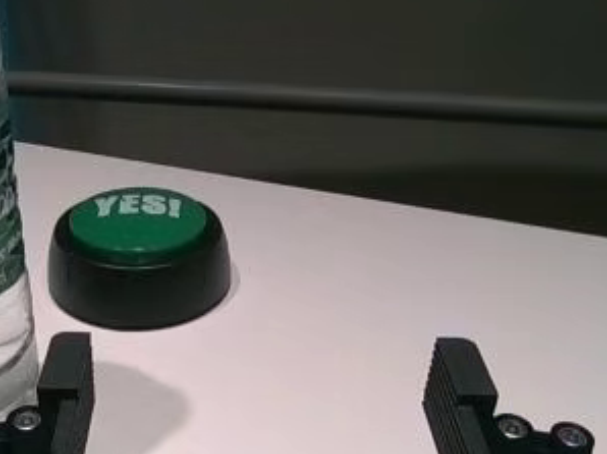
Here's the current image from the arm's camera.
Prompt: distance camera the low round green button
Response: Approximately 344 mm

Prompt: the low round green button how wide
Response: Approximately 83 mm

